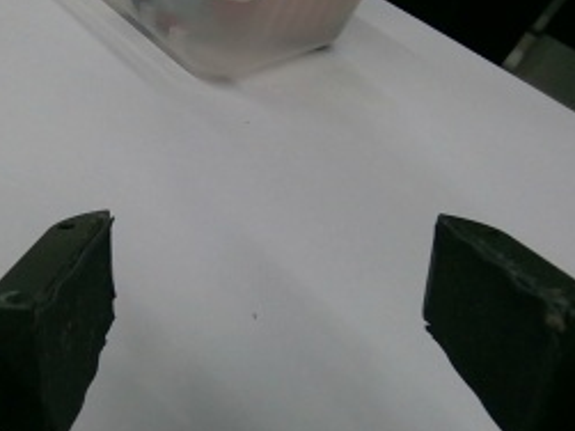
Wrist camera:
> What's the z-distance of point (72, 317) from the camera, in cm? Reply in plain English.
Along the camera's viewing axis, point (72, 317) is 7.4 cm out.
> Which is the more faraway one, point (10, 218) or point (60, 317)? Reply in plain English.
Given point (10, 218) and point (60, 317), the farther one from the lens is point (10, 218).
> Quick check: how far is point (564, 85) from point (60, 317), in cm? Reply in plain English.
Straight-line distance, point (564, 85) to point (60, 317): 171.7 cm.
